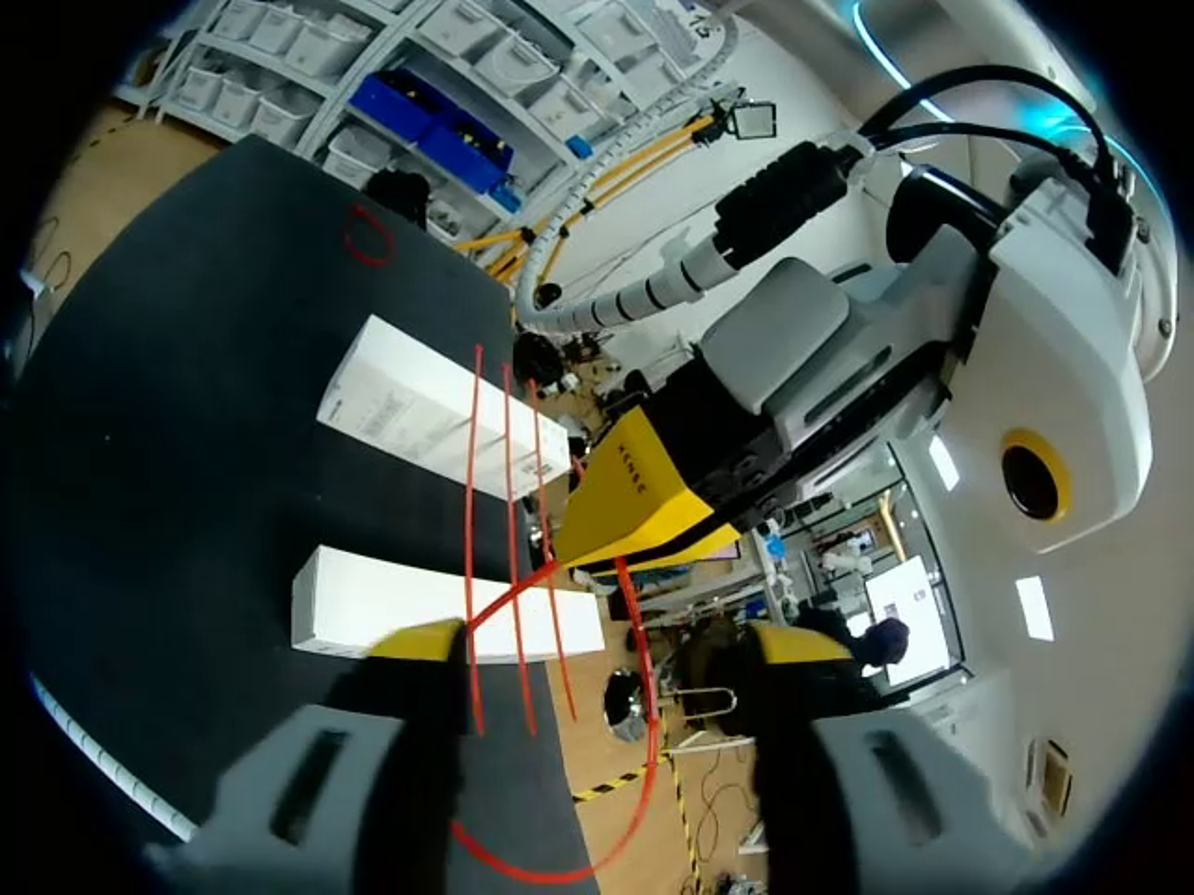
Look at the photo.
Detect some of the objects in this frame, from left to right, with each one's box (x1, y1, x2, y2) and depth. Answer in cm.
- white cardboard box: [291, 546, 604, 664]; 19.2 cm
- white cardboard box: [317, 317, 569, 500]; 31.7 cm
- blue plastic bin: [420, 110, 513, 194]; 115.5 cm

